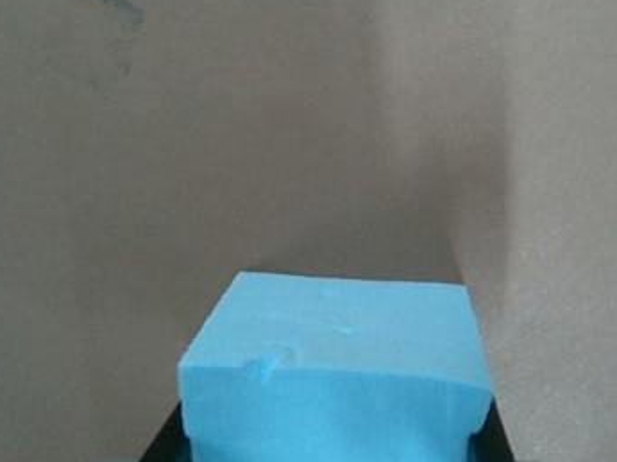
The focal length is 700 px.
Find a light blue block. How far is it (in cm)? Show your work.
Position in the image: (337, 394)
Opposite edges: (191, 442), (467, 444)
Apparent span = sqrt((467 - 191)**2 + (444 - 442)**2) = 276 px
Physical span ~ 5.1 cm
Distance from the camera = focal length * physical span / apparent span = 700 * 5.1 / 276 = 12.9 cm
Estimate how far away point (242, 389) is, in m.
0.126
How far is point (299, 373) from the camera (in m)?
0.126
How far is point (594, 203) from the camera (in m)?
0.180
